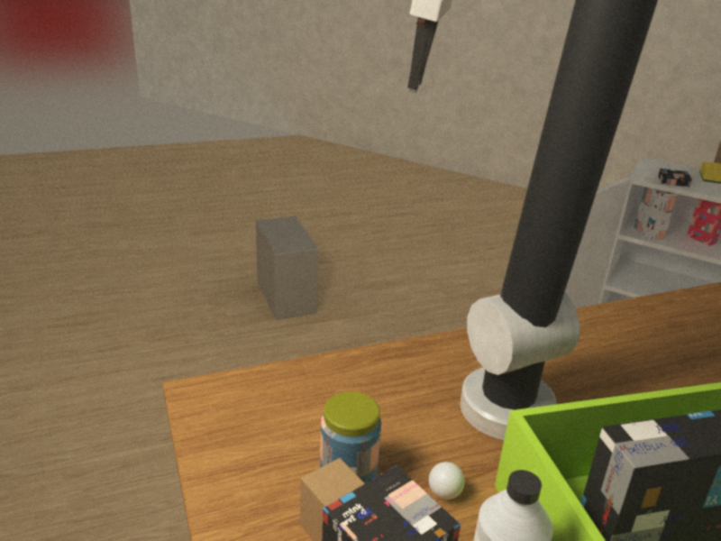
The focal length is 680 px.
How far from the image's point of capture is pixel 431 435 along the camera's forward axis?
910 mm

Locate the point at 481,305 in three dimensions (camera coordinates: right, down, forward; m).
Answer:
(0.157, 0.045, 0.873)

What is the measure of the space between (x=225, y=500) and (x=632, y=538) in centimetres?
44.6

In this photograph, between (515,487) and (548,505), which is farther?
(548,505)

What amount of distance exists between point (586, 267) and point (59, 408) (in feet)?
6.019

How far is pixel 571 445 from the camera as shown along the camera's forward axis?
821mm

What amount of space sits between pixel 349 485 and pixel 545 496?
8.18 inches

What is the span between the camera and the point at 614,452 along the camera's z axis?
64.3 cm

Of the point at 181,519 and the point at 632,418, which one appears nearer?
the point at 632,418

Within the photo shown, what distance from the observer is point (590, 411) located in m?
0.799

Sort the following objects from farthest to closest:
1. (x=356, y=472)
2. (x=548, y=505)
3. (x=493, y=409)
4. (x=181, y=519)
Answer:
(x=181, y=519) > (x=493, y=409) > (x=356, y=472) > (x=548, y=505)

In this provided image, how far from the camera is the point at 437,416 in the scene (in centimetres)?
94.6

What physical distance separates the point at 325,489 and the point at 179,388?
0.339 meters

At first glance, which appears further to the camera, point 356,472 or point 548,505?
point 356,472

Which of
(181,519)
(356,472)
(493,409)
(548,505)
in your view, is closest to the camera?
(548,505)

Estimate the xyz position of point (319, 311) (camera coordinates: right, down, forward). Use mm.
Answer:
(-176, 176, 2907)

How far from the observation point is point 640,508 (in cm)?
64.5

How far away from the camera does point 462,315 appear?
2939 mm

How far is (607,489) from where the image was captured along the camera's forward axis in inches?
25.92

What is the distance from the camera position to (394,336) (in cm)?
277.0

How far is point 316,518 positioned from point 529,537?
23.3 cm

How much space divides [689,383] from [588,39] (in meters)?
0.621

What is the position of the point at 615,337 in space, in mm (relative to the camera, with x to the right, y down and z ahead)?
(429, 113, 1140)
